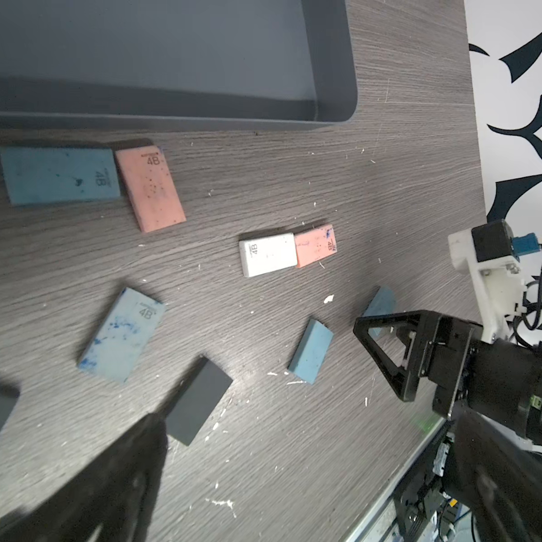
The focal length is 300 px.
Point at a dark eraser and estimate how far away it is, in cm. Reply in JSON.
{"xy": [199, 398], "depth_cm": 19.4}
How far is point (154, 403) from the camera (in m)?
0.185
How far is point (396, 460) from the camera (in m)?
0.352
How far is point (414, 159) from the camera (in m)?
0.378
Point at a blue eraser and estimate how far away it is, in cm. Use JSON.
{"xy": [49, 175], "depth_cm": 14.6}
